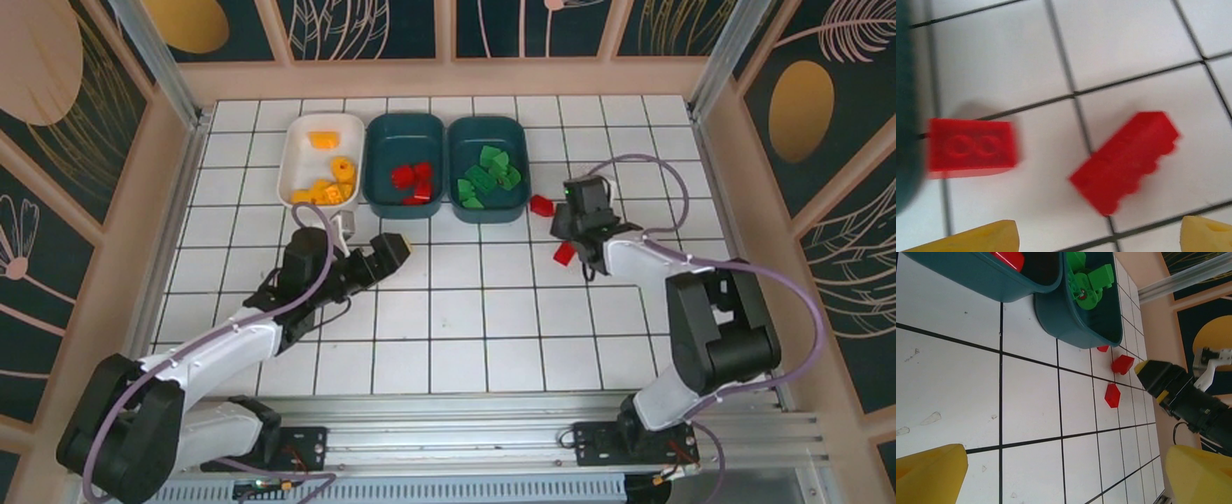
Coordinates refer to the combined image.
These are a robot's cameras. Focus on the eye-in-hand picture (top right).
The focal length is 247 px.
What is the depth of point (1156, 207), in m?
0.153
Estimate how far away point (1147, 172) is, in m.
0.136
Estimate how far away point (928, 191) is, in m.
0.162
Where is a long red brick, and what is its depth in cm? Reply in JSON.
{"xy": [1125, 160], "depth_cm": 13.5}
